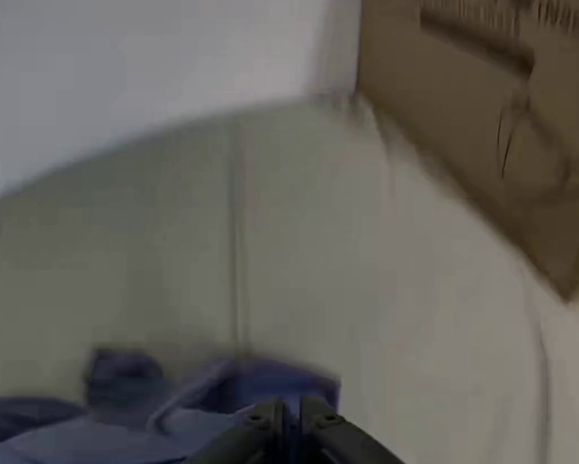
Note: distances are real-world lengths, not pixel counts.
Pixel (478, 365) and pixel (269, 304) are 192 mm apart.
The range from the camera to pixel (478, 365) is 225 mm.
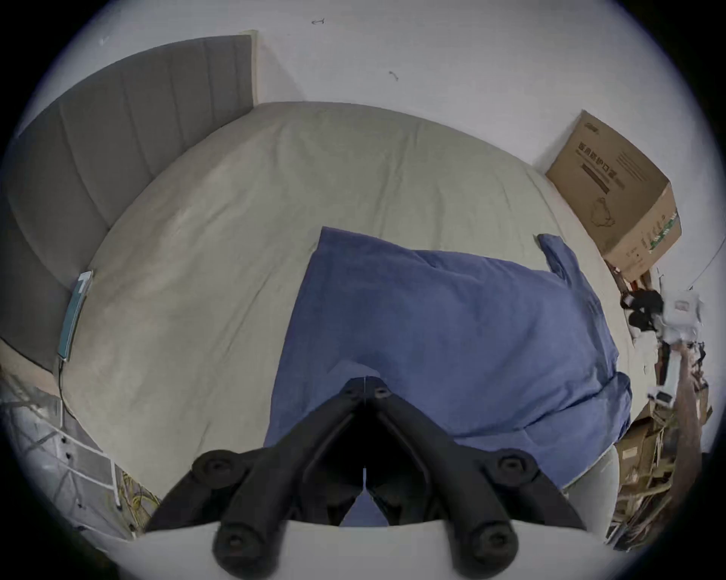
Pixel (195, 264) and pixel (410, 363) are 269 mm apart.
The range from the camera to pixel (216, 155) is 349 mm.
